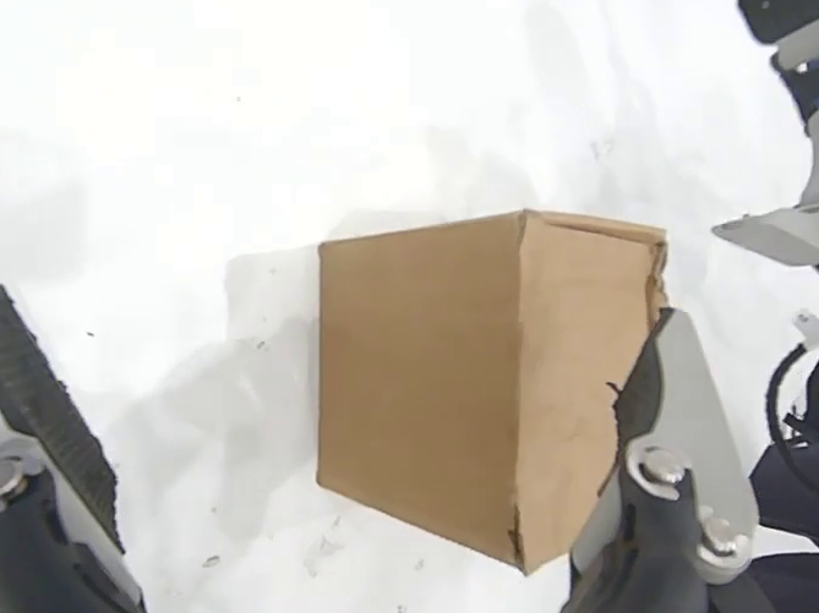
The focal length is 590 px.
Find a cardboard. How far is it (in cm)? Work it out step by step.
Position in the image: (473, 348)
Endpoints: (489, 554), (493, 218)
Apparent size = sqrt((493 - 489)^2 + (554 - 218)^2) = 336 px
Actual size ≈ 7.9 cm
Distance from the camera = focal length * actual size / apparent size = 590 * 7.9 / 336 = 13.9 cm
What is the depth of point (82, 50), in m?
0.147
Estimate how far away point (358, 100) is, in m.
0.205
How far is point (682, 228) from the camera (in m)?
0.371
